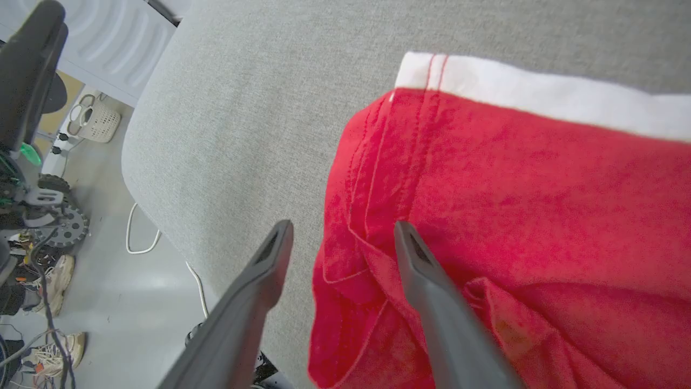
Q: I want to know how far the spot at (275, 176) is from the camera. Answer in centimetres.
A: Depth: 19.4 cm.
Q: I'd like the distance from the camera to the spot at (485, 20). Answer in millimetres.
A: It's about 136 mm away.
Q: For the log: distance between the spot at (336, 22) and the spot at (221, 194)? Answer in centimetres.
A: Estimated: 16.6 cm.
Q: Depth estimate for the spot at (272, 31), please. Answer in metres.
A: Estimated at 0.239 m.
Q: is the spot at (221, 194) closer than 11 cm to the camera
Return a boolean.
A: False
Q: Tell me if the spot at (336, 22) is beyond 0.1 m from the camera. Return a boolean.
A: True
